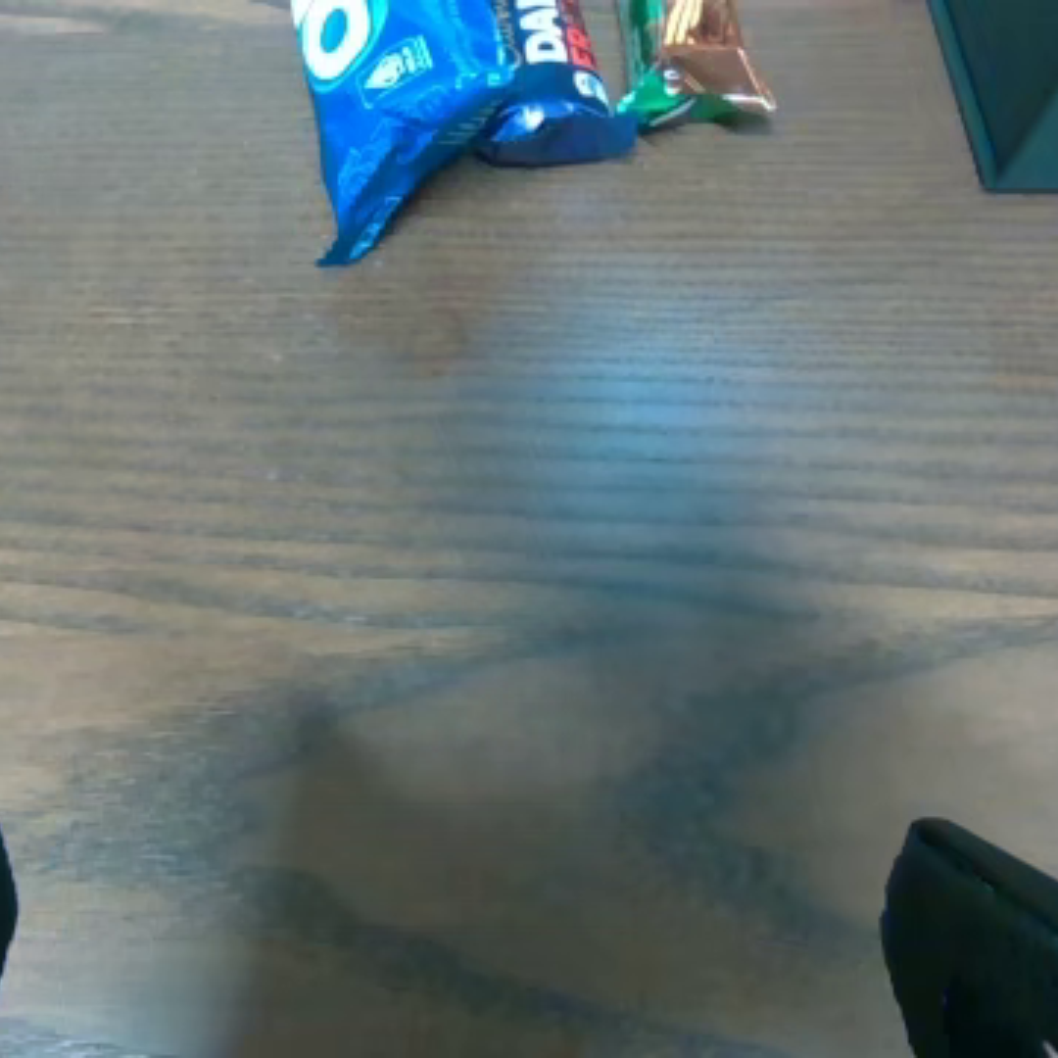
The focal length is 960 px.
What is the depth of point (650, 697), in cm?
17.9
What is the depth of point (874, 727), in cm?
17.5
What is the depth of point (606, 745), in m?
0.18
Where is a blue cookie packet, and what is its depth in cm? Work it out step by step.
Pixel: (409, 63)
Opposite edges: (321, 132), (499, 111)
Span in pixels = √((499 − 321)² + (132 − 111)²) = 179 px
Real span ≈ 3.9 cm
Depth = focal length × real span / span in pixels = 960 × 3.9 / 179 = 20.9 cm
